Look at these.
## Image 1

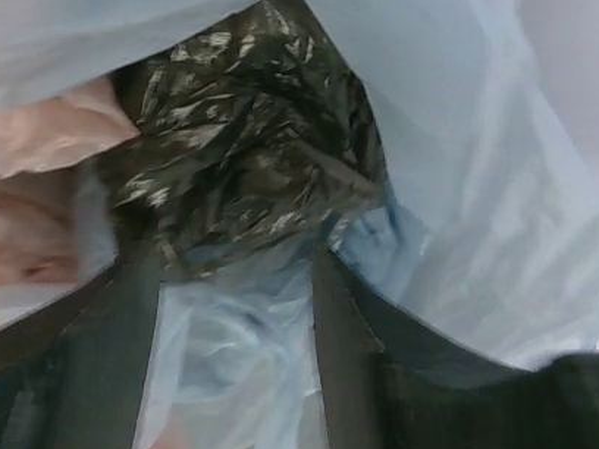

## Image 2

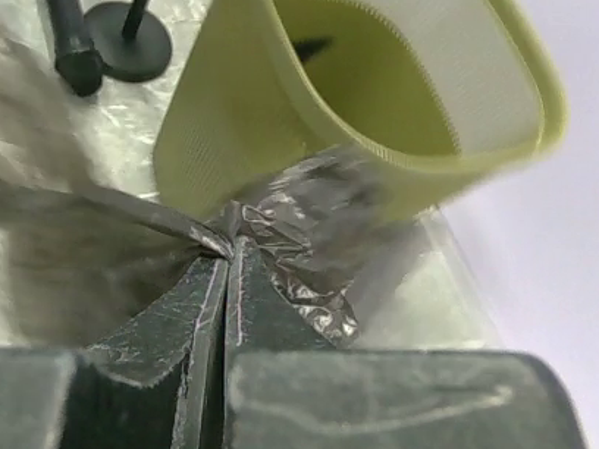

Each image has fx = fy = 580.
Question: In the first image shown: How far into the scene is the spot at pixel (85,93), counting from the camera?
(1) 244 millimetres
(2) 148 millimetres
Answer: (2)

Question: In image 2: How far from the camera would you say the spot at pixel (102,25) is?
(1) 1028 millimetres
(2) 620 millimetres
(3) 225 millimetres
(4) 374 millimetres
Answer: (2)

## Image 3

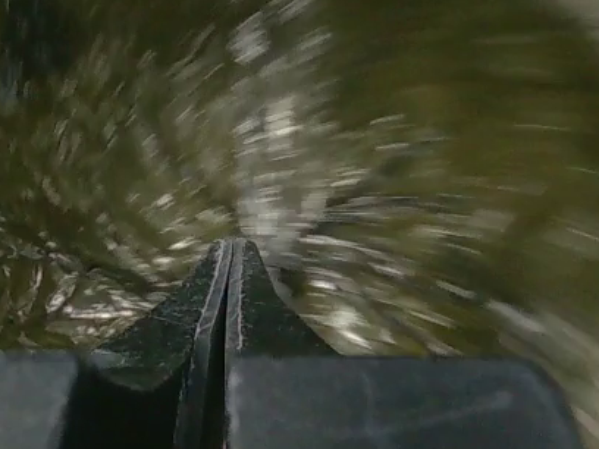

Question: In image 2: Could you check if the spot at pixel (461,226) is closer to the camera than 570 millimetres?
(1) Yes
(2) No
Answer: (2)

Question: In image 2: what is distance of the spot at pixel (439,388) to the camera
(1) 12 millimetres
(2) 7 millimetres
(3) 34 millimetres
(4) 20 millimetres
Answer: (3)

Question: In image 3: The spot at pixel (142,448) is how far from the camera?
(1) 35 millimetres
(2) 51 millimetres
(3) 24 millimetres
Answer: (2)

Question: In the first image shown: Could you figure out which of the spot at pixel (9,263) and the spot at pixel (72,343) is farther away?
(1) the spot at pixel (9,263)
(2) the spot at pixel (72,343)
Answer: (1)

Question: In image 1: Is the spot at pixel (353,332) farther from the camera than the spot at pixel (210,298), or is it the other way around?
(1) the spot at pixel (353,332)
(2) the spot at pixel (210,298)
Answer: (2)

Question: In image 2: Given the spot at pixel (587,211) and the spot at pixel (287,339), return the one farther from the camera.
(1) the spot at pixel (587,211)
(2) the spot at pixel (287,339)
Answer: (1)

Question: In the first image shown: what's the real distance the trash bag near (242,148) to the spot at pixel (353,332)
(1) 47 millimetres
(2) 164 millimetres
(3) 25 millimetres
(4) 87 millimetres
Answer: (4)

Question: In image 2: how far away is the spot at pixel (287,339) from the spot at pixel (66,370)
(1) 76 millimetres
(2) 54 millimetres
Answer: (2)

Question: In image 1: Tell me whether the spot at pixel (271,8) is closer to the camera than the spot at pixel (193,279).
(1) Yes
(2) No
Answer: (1)

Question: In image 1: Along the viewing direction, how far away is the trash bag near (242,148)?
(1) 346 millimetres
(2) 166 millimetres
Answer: (2)

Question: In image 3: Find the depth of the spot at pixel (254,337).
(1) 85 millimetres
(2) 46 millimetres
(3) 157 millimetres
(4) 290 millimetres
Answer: (1)

